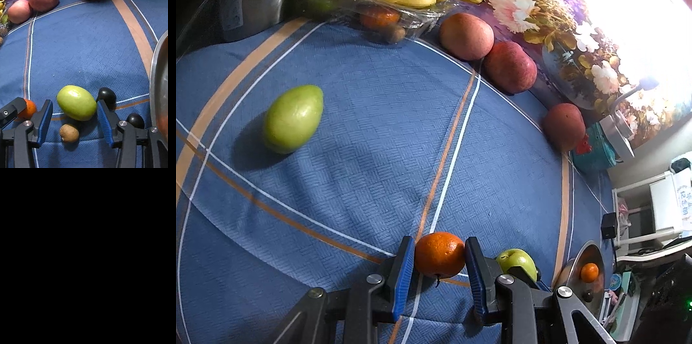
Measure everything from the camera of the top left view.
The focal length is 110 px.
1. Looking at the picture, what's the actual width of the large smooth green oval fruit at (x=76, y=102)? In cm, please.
To grasp the large smooth green oval fruit at (x=76, y=102), the gripper must open about 5.0 centimeters.
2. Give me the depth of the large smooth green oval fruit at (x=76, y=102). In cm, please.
Relative to the camera, the large smooth green oval fruit at (x=76, y=102) sits at a depth of 11.9 centimeters.
